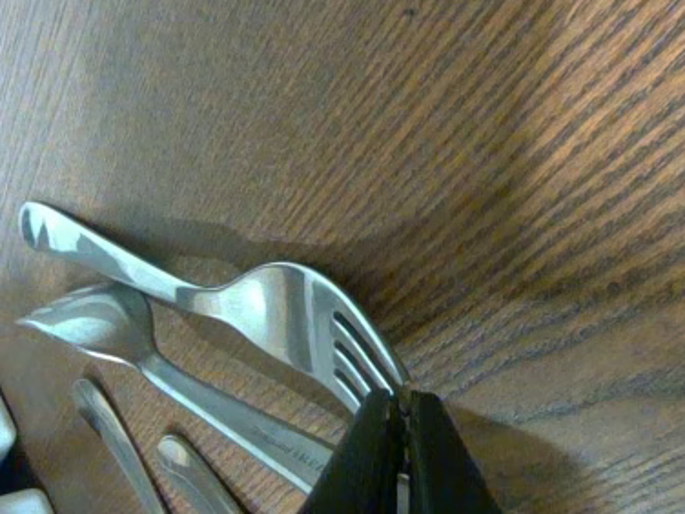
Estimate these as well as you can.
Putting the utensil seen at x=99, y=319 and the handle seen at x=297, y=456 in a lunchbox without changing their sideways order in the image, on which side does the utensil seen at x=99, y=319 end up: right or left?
left
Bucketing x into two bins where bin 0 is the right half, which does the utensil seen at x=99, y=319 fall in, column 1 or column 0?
column 1
